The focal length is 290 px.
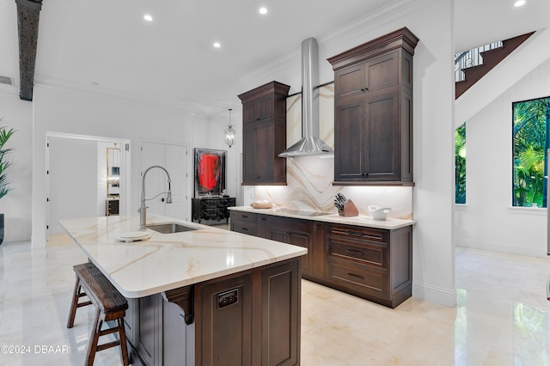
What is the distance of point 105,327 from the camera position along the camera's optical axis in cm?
257

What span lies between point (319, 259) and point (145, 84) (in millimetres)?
4929

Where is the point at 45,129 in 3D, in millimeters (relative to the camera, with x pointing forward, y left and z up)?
(5625, 4450, 1044)

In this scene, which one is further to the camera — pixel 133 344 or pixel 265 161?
pixel 265 161

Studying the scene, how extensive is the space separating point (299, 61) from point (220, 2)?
5.42 feet

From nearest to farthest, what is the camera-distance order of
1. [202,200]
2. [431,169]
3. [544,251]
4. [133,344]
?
1. [133,344]
2. [431,169]
3. [544,251]
4. [202,200]

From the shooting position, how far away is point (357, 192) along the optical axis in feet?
12.5

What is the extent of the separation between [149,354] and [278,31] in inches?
153

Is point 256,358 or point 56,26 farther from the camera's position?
point 56,26

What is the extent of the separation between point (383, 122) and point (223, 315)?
8.47ft

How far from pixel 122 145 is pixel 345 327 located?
6092 millimetres

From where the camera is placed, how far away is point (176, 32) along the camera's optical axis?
3922 mm

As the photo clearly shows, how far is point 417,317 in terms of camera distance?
9.09ft

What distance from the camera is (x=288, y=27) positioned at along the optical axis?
387 cm

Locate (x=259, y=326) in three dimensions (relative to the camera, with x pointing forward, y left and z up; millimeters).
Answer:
(1659, 86, -825)

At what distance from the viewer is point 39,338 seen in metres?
2.40

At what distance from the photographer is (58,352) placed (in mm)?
2229

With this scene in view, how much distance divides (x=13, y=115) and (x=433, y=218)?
26.6ft

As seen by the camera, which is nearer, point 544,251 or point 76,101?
point 544,251

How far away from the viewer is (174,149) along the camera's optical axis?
7195 mm

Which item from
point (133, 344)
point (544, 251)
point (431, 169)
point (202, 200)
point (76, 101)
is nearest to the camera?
point (133, 344)

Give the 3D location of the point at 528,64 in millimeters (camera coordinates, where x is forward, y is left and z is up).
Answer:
(4531, -3961, 1863)

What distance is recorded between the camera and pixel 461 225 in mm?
5680
